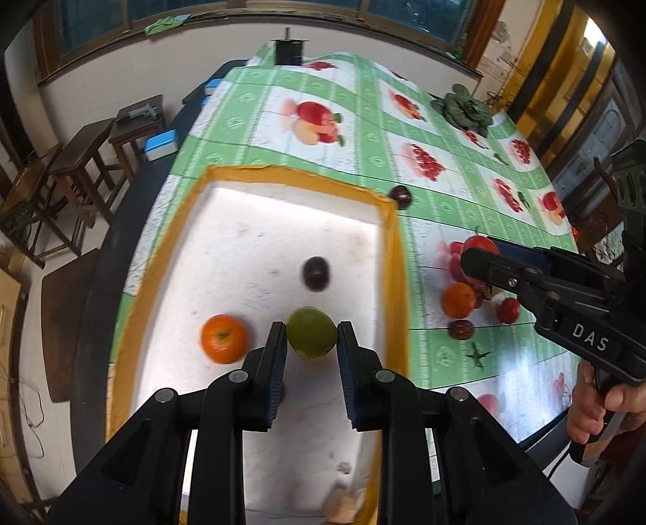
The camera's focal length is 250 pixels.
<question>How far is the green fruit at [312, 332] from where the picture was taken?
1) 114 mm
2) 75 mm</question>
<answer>1</answer>
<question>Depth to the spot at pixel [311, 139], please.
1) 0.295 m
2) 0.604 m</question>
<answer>1</answer>
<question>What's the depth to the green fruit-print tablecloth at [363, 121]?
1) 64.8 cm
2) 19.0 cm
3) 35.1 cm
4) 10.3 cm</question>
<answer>3</answer>
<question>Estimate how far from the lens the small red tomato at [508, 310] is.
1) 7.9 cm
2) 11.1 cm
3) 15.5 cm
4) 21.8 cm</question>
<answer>4</answer>
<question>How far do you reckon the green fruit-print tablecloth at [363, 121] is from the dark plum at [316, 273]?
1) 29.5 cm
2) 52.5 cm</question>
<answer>1</answer>
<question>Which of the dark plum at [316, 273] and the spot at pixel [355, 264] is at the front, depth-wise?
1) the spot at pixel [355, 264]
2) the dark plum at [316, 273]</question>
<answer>2</answer>
